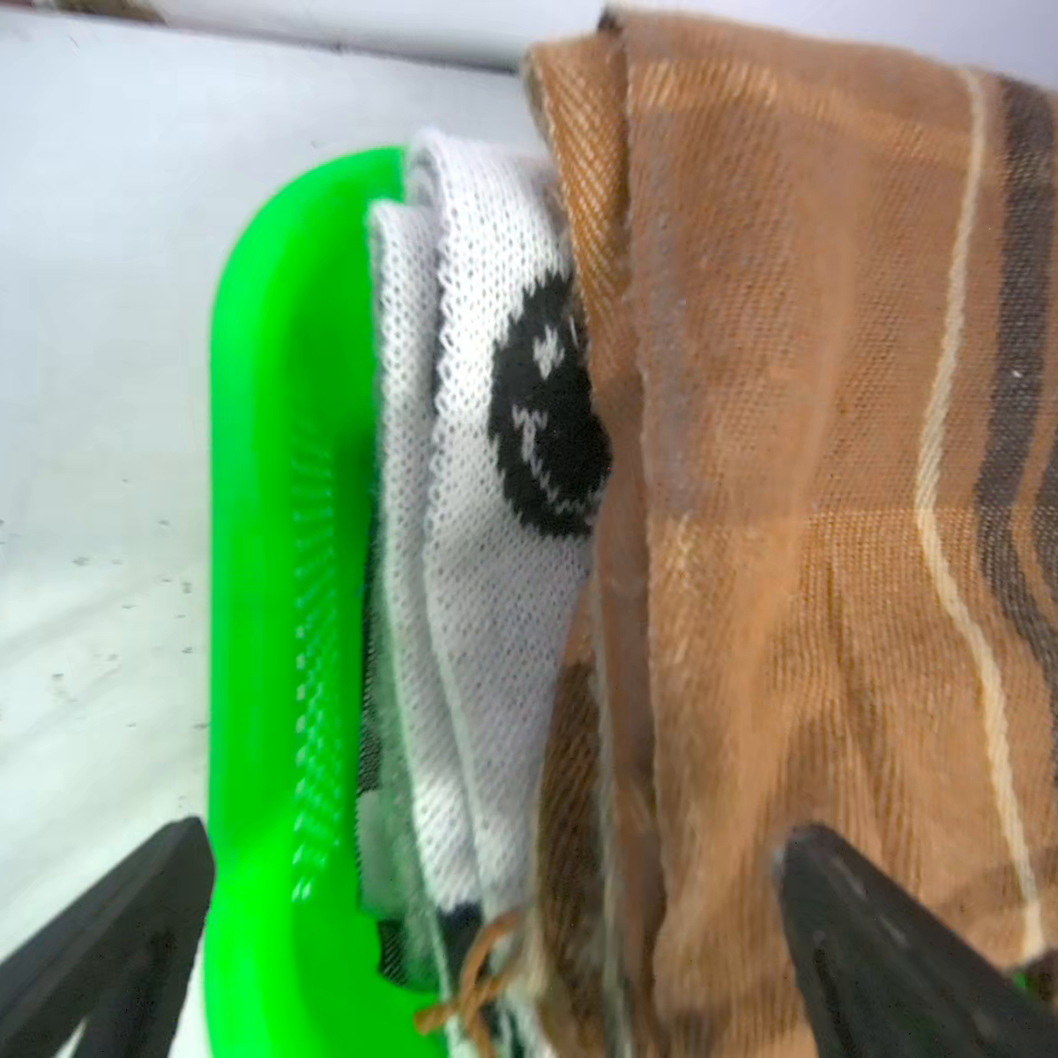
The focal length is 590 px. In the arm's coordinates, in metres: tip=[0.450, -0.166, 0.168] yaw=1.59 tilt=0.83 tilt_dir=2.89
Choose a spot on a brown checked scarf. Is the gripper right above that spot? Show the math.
Brown checked scarf: at (972, 614)
Going straight down, the gripper lands at: (447, 815)
Error right in the image ≈ 0.129 m
Error up in the image ≈ 0.045 m
Image right, in the arm's axes = (cos(yaw), sin(yaw)) = (cos(1.59), sin(1.59)) = (-0.019, 1.000)
Image up, in the arm's axes = (-sin(yaw), cos(yaw)) = (-1.000, -0.019)
Move = error right · image right + error up · image up = 0.129 · (-0.019, 1.000) + 0.045 · (-1.000, -0.019) = (-0.047, 0.128) m
Goal = tip + move = (0.450, -0.166) + (-0.047, 0.128) = (0.403, -0.038) m
Distance to move = √((-0.047)² + 0.128²) = 0.136 m
Lined up (within 0.02 m)? 0.136 ≥ 0.02, so no
